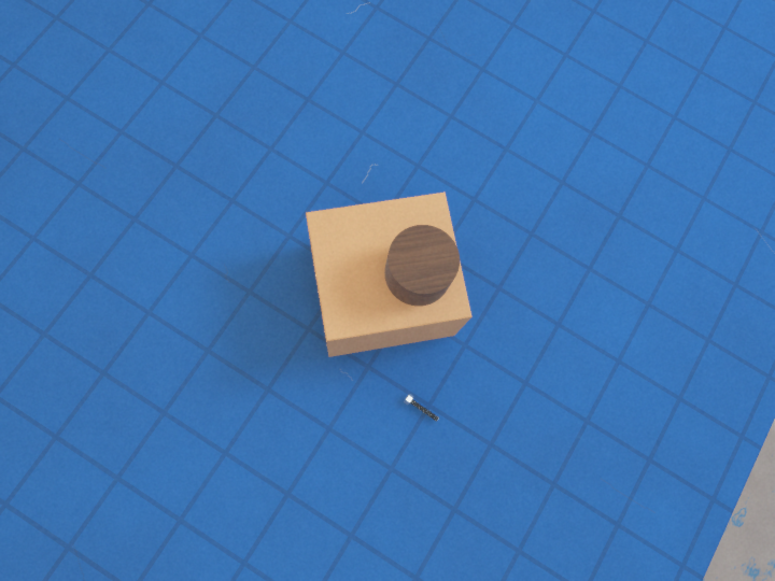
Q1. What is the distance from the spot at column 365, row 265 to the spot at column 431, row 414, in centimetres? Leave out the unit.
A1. 8.5

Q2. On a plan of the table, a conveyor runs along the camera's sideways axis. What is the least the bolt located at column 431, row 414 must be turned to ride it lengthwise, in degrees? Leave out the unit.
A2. 34

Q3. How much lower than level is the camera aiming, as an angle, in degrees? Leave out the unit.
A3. 75

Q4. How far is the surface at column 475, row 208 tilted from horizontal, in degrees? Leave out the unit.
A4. 0

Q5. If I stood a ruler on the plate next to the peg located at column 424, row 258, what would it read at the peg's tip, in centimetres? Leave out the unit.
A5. 2.3

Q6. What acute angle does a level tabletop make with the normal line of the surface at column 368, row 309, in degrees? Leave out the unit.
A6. 90

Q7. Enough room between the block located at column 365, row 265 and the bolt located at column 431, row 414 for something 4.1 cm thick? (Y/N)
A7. N

